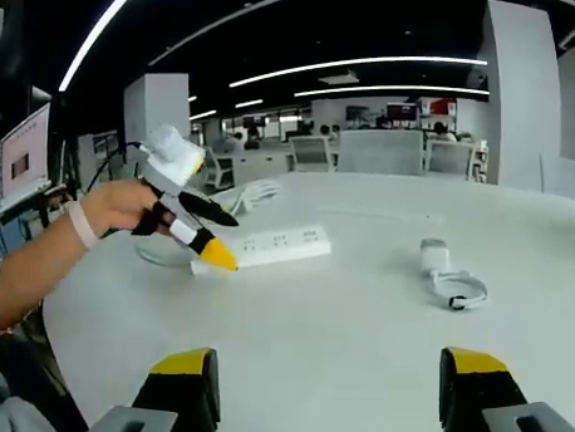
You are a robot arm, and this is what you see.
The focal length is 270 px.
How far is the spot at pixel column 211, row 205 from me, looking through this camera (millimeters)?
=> around 423mm
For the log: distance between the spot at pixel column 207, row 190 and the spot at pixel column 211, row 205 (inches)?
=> around 139.4in
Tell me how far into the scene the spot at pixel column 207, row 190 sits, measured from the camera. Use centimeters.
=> around 378.3cm
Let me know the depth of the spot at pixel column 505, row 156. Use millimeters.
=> around 1859mm
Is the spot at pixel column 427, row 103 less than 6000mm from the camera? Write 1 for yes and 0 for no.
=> 1
